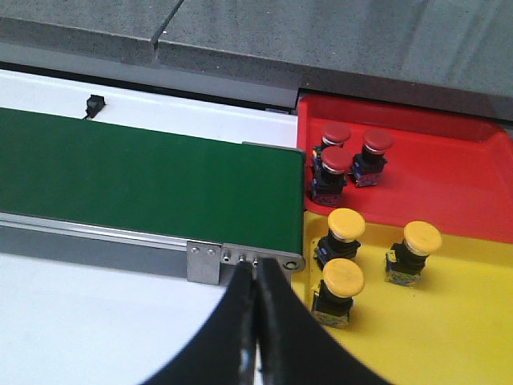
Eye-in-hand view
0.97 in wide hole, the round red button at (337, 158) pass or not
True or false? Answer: False.
